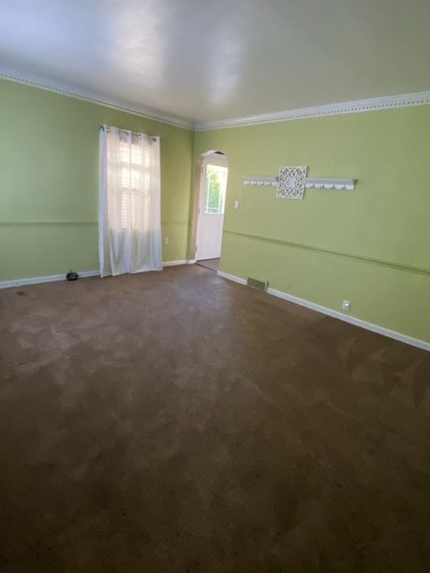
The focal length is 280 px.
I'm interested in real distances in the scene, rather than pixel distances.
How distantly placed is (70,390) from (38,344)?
738mm

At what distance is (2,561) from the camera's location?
46.3 inches

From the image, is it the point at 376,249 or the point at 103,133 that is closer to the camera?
the point at 376,249

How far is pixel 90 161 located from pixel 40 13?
2041 mm

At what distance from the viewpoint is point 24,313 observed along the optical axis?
119 inches

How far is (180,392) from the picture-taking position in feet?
6.94

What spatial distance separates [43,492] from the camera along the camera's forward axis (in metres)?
1.43

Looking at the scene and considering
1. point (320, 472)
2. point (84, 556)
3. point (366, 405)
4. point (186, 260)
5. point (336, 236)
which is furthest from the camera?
point (186, 260)

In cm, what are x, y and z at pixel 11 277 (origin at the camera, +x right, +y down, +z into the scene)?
(-257, -14, 362)

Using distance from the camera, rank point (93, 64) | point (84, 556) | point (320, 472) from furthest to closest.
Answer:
1. point (93, 64)
2. point (320, 472)
3. point (84, 556)

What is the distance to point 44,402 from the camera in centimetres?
193

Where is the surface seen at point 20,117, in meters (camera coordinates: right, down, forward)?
(-2.27, -1.99, 3.15)

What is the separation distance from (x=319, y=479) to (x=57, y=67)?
4.12 metres

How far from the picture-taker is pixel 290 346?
9.36 ft

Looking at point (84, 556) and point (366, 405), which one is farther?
point (366, 405)

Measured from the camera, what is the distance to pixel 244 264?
4499 millimetres

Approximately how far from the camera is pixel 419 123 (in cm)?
259

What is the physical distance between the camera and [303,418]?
1974 mm

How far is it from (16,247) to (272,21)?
11.9ft

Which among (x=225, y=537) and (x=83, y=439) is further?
(x=83, y=439)

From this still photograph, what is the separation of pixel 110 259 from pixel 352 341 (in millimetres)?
3433

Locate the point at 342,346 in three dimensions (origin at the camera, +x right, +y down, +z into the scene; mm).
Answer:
(1289, 579, 2926)

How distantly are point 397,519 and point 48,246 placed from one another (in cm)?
423
